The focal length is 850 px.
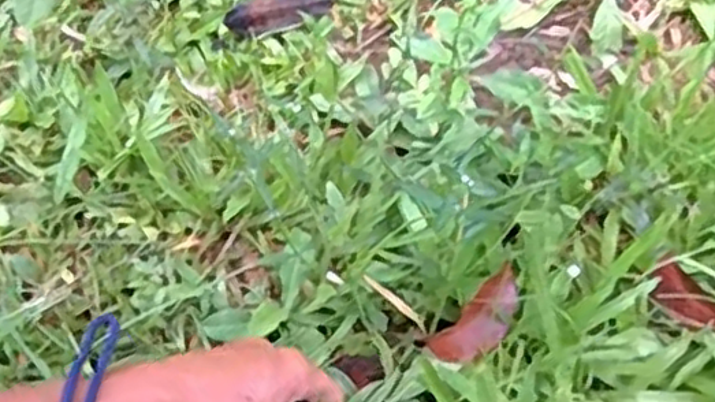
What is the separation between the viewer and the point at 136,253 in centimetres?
60.3

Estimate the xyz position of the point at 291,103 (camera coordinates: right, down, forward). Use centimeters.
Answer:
(-5.4, -8.0, 69.2)

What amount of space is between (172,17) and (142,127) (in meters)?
0.12

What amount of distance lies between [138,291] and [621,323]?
0.34 meters

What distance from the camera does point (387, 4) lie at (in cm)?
73.6

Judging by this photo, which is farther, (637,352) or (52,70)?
(52,70)

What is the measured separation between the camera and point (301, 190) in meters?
0.63

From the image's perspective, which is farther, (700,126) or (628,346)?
(700,126)

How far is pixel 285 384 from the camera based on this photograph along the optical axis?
17.33 inches

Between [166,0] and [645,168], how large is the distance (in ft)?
1.33

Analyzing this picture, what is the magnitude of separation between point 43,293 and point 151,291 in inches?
2.89

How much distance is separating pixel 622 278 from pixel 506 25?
24.3 centimetres

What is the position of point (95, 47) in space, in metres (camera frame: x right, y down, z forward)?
(-0.209, -0.122, 0.660)

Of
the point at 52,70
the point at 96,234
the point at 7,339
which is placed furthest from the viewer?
the point at 52,70

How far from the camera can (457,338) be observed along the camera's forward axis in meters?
0.58

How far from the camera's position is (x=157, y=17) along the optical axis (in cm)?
70.4

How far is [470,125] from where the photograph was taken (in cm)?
64.3

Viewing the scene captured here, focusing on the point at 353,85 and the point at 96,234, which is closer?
the point at 96,234

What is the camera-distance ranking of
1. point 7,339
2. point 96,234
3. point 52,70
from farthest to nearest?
point 52,70, point 96,234, point 7,339

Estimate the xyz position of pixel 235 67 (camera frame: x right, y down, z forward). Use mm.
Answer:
(-99, -109, 687)

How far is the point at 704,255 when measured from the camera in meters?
0.63

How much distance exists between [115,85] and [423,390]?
33.7 cm

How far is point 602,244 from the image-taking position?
0.63 metres
